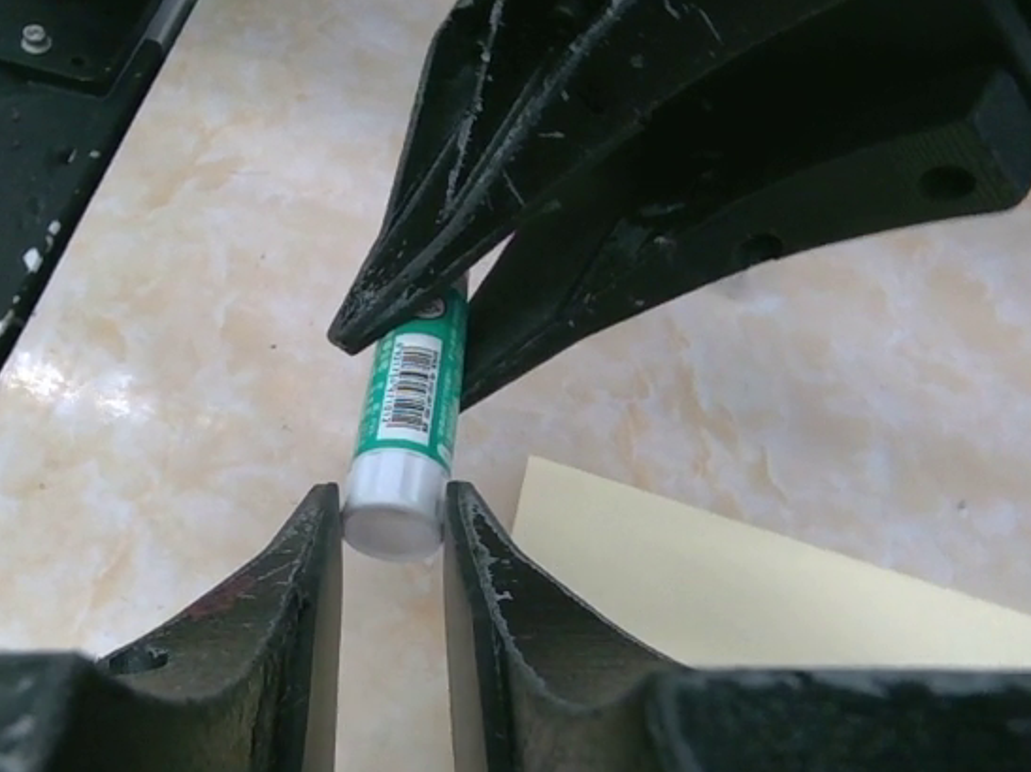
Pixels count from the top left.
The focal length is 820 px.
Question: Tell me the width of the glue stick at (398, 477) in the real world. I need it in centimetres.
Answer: 1.8 cm

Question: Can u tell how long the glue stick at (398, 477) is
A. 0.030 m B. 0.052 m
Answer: B

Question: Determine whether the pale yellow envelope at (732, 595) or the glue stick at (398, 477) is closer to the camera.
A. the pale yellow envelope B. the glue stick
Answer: B

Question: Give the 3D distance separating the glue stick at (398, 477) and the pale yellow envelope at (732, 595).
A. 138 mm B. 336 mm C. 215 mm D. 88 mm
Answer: C

